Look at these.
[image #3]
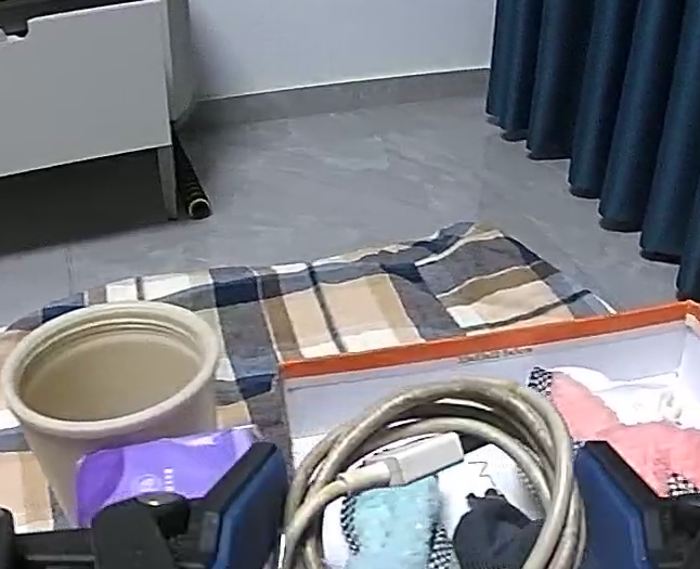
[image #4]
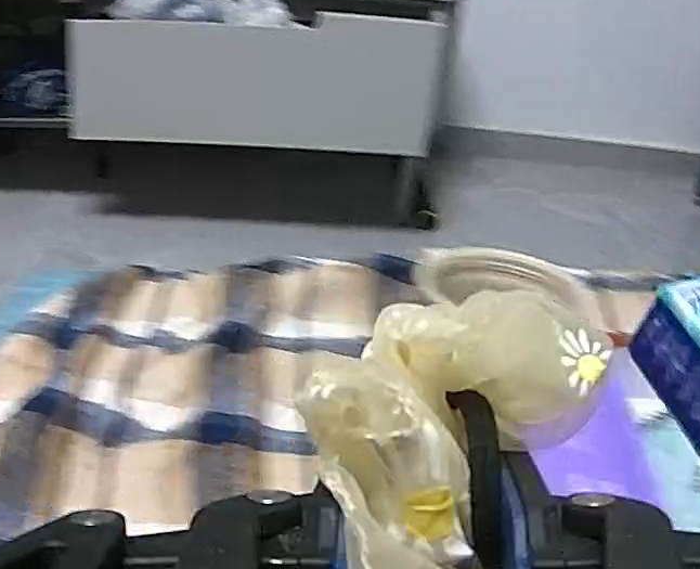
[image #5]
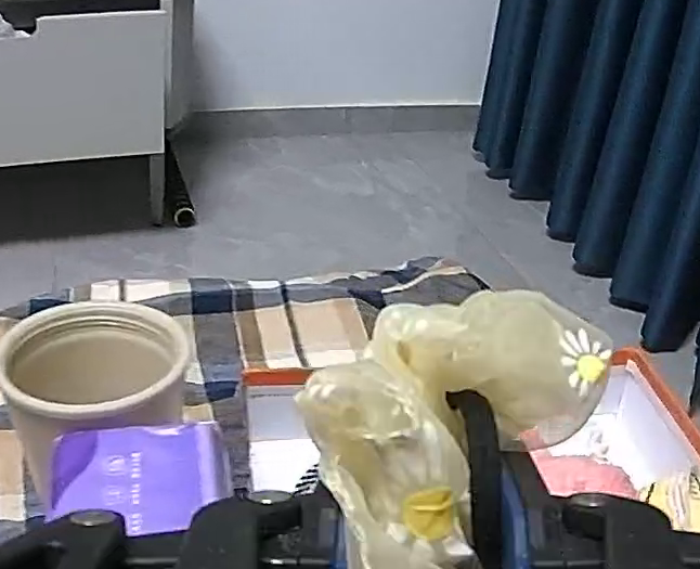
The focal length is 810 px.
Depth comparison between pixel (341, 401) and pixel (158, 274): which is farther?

pixel (158, 274)

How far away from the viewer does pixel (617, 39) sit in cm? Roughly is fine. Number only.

124

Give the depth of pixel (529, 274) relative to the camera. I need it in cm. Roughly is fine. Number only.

135

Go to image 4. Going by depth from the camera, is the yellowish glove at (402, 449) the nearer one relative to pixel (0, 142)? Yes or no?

Yes.

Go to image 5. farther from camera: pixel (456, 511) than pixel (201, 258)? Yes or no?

No.

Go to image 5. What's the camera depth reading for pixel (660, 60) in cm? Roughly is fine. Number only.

113

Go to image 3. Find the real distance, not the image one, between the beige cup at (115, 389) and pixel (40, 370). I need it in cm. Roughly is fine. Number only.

3

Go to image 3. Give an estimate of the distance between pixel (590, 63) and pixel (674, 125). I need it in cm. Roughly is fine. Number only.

24

